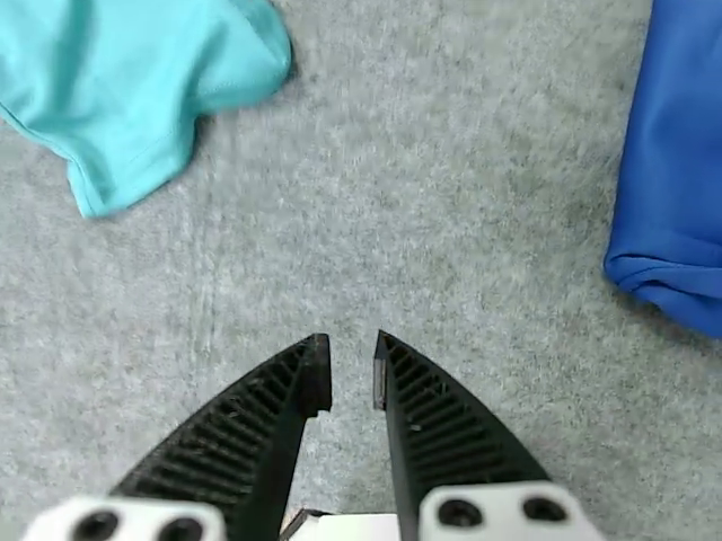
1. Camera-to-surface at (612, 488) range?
270mm
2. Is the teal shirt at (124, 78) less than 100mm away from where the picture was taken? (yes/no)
No
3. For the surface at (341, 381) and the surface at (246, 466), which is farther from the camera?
The surface at (341, 381)
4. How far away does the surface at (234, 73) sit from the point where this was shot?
248mm
